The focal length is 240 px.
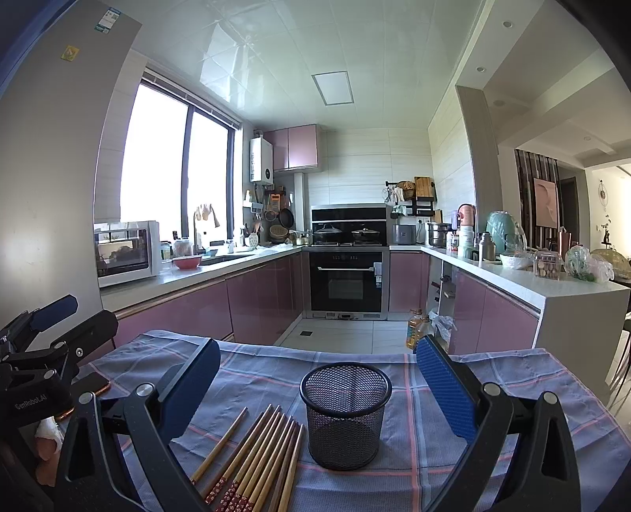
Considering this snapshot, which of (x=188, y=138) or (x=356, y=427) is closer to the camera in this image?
(x=356, y=427)

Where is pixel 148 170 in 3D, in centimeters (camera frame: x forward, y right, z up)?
(129.5, -119.3, 72.6)

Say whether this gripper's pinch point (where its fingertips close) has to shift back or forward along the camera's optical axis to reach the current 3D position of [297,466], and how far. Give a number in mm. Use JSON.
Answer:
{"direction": "forward", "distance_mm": 73}

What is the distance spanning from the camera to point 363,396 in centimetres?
22.7

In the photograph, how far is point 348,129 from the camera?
2711 millimetres

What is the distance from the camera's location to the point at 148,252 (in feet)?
2.771

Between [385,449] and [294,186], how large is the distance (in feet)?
10.084

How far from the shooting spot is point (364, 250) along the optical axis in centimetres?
241.2

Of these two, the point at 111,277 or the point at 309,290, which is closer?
the point at 111,277

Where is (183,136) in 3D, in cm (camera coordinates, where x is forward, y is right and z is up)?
(159.2, -113.0, 115.6)

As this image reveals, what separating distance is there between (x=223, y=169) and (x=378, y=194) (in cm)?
183.1

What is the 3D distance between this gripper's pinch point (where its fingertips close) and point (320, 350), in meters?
1.927

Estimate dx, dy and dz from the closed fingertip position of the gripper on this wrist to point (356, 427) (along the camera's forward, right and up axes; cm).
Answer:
(5.5, 3.5, -10.3)

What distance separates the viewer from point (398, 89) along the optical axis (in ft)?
5.481

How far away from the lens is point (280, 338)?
2040 millimetres

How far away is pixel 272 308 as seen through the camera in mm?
1891

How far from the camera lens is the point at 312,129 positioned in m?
2.572

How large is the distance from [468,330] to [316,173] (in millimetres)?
2580

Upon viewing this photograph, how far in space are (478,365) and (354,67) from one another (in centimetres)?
208.4

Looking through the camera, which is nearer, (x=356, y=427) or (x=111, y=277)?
(x=356, y=427)

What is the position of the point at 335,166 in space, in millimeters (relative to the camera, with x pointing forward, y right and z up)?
(2860, 237, 1343)

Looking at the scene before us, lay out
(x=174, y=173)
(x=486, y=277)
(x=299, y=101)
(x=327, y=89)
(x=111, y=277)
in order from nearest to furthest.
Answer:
1. (x=111, y=277)
2. (x=486, y=277)
3. (x=174, y=173)
4. (x=327, y=89)
5. (x=299, y=101)

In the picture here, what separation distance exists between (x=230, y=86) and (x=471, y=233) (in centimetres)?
233.9

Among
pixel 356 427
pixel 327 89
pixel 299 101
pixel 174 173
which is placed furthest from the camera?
pixel 299 101

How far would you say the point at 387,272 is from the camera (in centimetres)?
238.4

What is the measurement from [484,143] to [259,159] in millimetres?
2256

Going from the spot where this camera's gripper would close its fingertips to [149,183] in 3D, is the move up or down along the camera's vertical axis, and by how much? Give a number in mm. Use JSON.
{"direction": "up", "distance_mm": 669}
